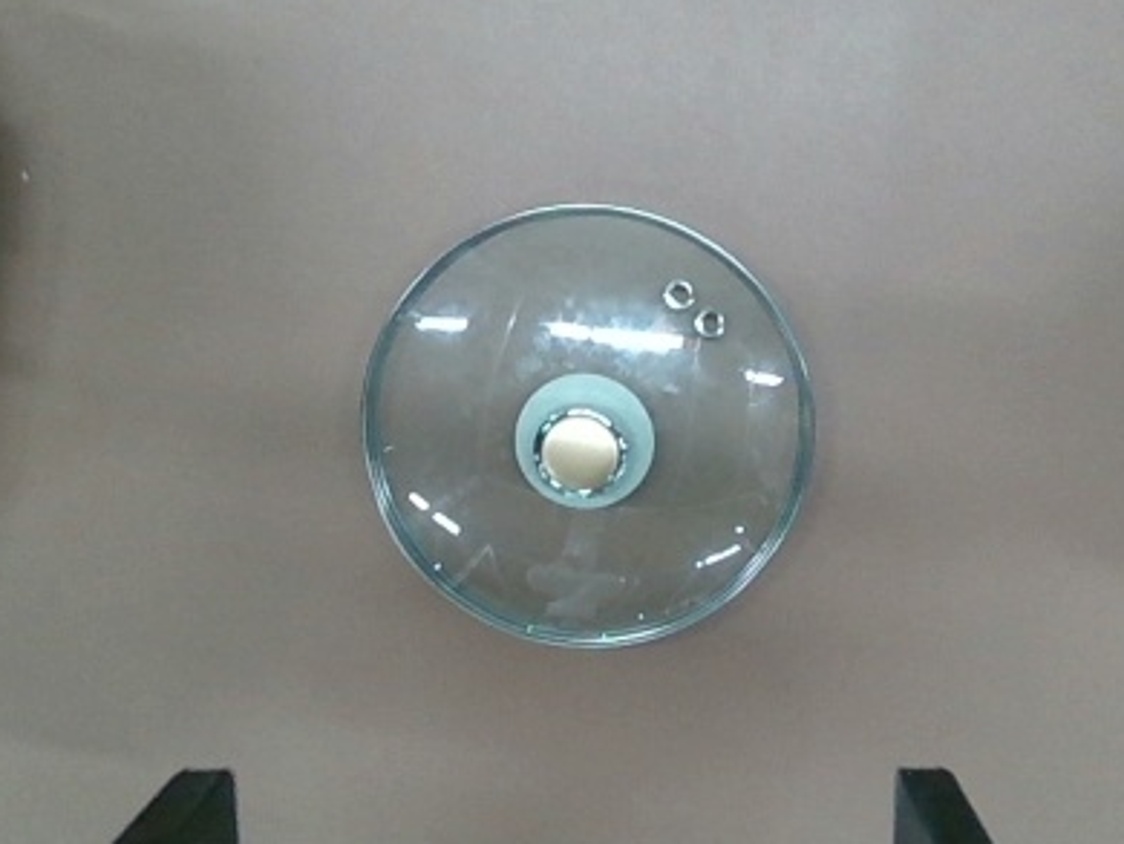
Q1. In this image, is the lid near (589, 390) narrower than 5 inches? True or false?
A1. False.

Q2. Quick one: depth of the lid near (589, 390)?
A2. 22.1 inches.

